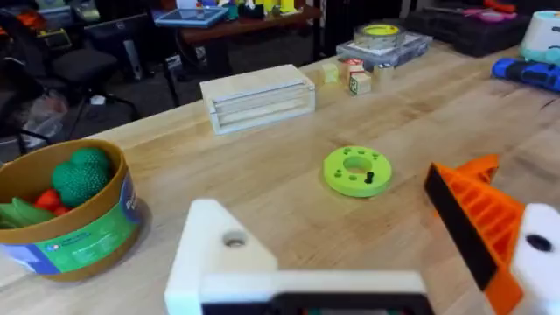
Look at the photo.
Operator: What is the distance between point (376, 145) and point (409, 80), measured point to point (mm)? Tell me briefly.
Robot: 248 mm or so.
Operator: What is the distance between point (470, 164) and point (416, 193), measured point to point (mm)? Tell me briefly.
Robot: 78 mm or so.
Operator: What is the distance between point (80, 126) and point (103, 238), measured point to point (mm)? Tell me briefly.
Robot: 2519 mm or so.
Operator: Which is at a greater distance from the camera, point (470, 164) or point (409, 80)? Tell me briefly.
Robot: point (409, 80)
Operator: between point (316, 24) and point (103, 238) which is further from camera
Tell me briefly.
Robot: Looks like point (316, 24).
Operator: Given point (80, 126) and point (416, 193), return the one farther from the camera. Tell me briefly.
Robot: Looks like point (80, 126).
